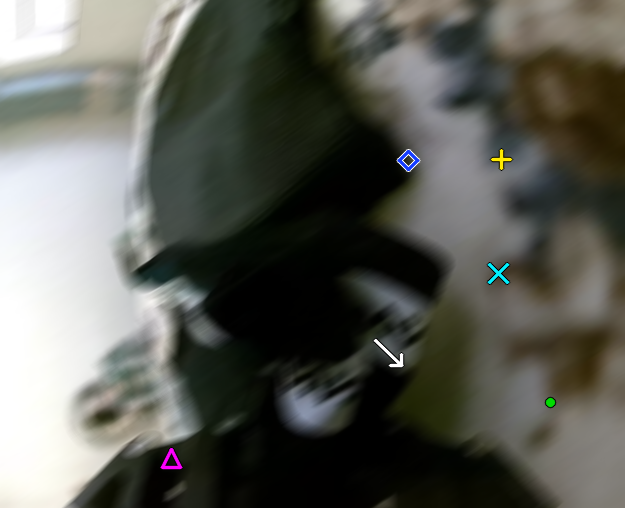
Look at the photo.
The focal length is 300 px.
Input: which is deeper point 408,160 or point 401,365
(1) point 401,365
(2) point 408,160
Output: 2
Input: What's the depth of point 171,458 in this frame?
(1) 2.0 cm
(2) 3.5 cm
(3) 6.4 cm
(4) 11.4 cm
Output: 3
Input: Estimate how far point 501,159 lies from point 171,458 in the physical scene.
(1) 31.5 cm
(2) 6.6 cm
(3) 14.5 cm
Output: 3
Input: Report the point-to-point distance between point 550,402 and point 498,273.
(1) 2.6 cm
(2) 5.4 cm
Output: 2
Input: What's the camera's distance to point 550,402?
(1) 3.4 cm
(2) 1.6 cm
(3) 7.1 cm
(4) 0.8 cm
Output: 3
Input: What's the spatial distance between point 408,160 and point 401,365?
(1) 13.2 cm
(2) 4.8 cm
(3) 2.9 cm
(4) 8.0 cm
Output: 4
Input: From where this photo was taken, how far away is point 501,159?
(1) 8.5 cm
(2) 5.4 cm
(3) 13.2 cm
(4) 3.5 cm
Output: 1
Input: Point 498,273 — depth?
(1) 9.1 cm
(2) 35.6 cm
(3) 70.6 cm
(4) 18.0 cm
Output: 1
